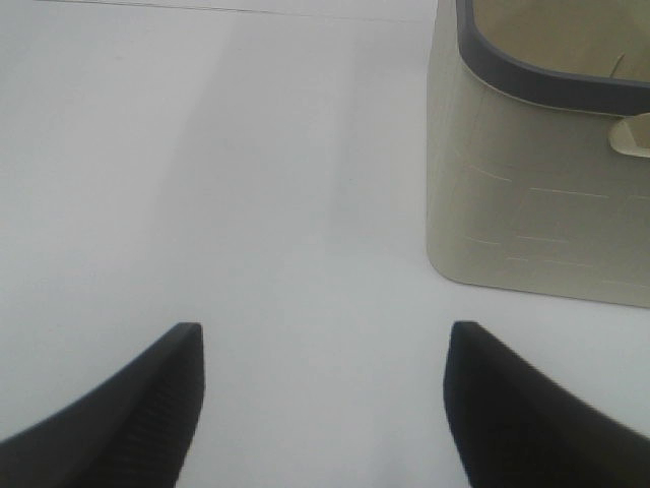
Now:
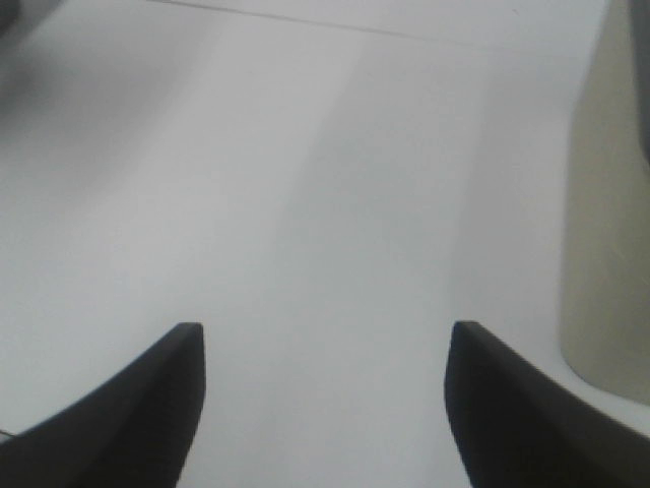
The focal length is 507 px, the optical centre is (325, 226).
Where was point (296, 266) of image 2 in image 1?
[170, 232]
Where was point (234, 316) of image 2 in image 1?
[109, 290]
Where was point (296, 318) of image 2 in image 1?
[176, 280]
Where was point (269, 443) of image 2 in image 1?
hidden
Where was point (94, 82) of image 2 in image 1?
out of view
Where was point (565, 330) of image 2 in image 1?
[428, 243]
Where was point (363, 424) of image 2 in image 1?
[256, 361]
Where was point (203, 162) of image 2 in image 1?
[55, 147]
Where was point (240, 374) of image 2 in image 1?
[123, 343]
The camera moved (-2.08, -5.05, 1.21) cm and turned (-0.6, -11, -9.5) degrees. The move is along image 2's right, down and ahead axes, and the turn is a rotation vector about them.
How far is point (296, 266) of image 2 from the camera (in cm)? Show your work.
In image 1: (170, 232)
Lens distortion: small
Without the rotation = (170, 232) rotated by (0.6, 11, 9.5) degrees = (273, 210)
Shift in y = 210 - 266 = -56 px
Pixels from centre = 210 - 226 = -16 px
Depth = (focal length * move down - pixels from centre * move ahead) / shift = (507 * (-5.05) - (-16) * 1.21) / (-56) = (-2560.35 - (-19.36)) / (-56) = -2540.99 / (-56) = 45.4 cm
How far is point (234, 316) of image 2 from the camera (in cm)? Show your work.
In image 1: (109, 290)
Lens distortion: small
Without the rotation = (109, 290) rotated by (0.6, 11, 9.5) degrees = (210, 254)
Shift in y = 254 - 316 = -62 px
Pixels from centre = 254 - 226 = 28 px
Depth = (focal length * move down - pixels from centre * move ahead) / shift = (507 * (-5.05) - 28 * 1.21) / (-62) = (-2560.35 - 33.88) / (-62) = -2594.23 / (-62) = 41.8 cm
